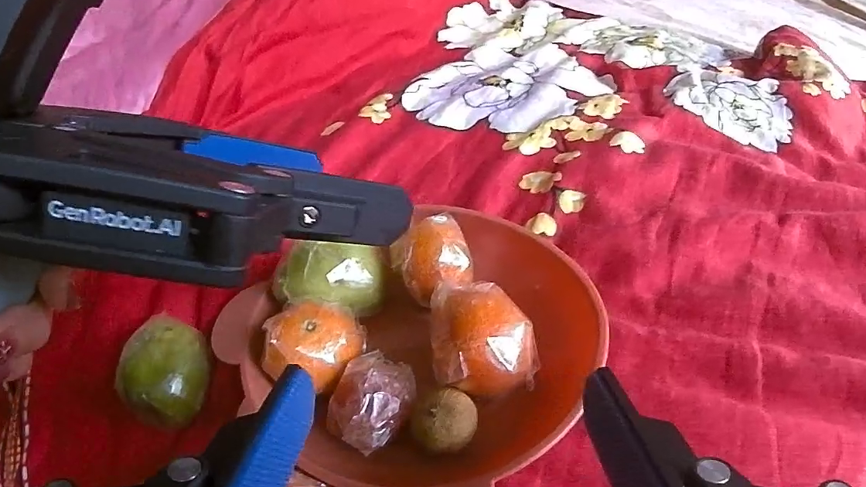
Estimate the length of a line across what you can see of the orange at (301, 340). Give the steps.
Physical span ~ 3.6 cm
Edges: (263, 329), (354, 357)
Span in pixels = sqrt((354 - 263)**2 + (357 - 329)**2) = 95 px
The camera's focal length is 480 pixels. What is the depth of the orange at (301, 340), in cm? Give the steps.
Depth = focal length * physical span / span in pixels = 480 * 3.6 / 95 = 18.2 cm
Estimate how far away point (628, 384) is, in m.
0.16
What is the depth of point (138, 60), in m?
0.36
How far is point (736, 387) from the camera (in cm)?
14.9
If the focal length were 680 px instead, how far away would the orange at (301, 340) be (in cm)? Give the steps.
Depth = focal length * physical span / span in pixels = 680 * 3.6 / 95 = 25.8 cm
